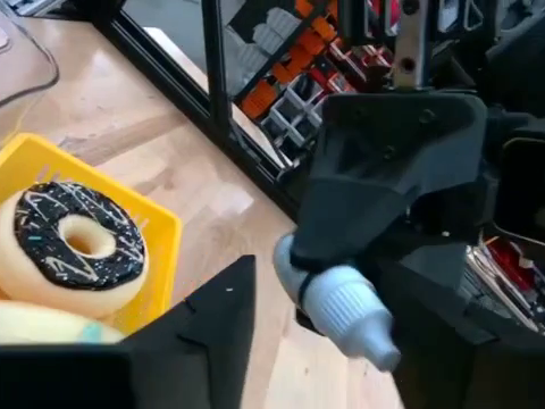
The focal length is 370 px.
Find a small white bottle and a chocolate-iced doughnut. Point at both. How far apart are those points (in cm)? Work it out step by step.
Small white bottle: at (348, 309), depth: about 8.9 cm
Chocolate-iced doughnut: at (69, 245), depth: about 18.0 cm
Offset in the image plane: about 12.0 cm
Depth offset = 18.0 - 8.9 = 9.1 cm
Straight-line distance = sqrt(offset in the image plane^2 + depth offset^2) = sqrt(12.0^2 + 9.1^2) = 15.1 cm
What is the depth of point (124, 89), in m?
0.42
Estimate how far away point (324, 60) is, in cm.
209.0
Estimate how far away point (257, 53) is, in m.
2.37
